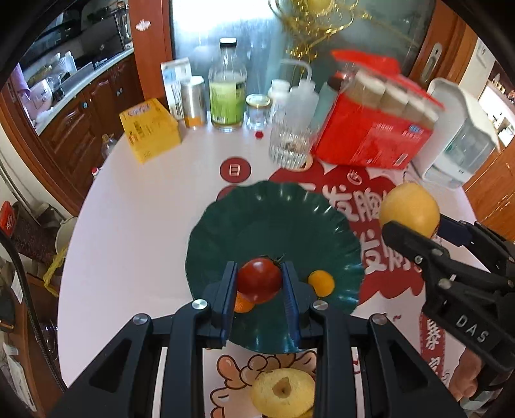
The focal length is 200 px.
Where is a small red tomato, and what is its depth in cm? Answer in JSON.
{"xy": [260, 279], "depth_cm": 10.4}
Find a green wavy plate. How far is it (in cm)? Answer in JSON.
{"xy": [274, 219], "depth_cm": 29.2}
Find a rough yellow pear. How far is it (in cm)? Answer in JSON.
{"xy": [408, 204], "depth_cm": 10.8}
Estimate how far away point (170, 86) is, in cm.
33.5
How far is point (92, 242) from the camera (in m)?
0.250
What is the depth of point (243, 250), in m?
0.266
